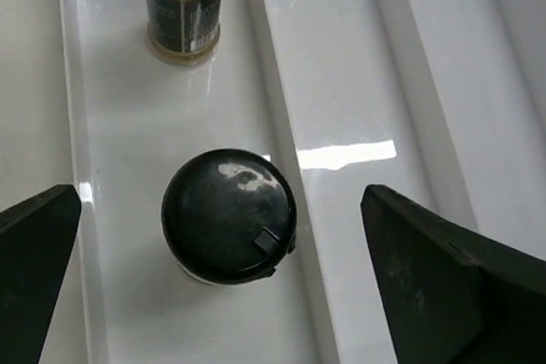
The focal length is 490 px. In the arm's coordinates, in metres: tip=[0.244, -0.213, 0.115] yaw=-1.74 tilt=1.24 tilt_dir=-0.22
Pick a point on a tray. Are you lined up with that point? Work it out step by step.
Tray: at (394, 57)
Where the gripper would land if lowered straight down: (218, 196)
Offset right in the picture ≈ 0.113 m
Offset up in the picture ≈ 0.110 m
Picture right, in the arm's axes = (cos(yaw), sin(yaw)) = (cos(-1.74), sin(-1.74)) = (-0.168, -0.986)
Picture up, in the arm's axes = (-sin(yaw), cos(yaw)) = (0.986, -0.168)
Move = offset right × picture right + offset up × picture up = 0.113 × (-0.168, -0.986) + 0.110 × (0.986, -0.168) = (0.089, -0.130) m
Target = tip + move = (0.244, -0.213) + (0.089, -0.130) = (0.333, -0.343) m
Length of the move = √(0.089² + (-0.130)²) = 0.158 m
Lined up (within 0.02 m)? 0.158 ≥ 0.02, so no
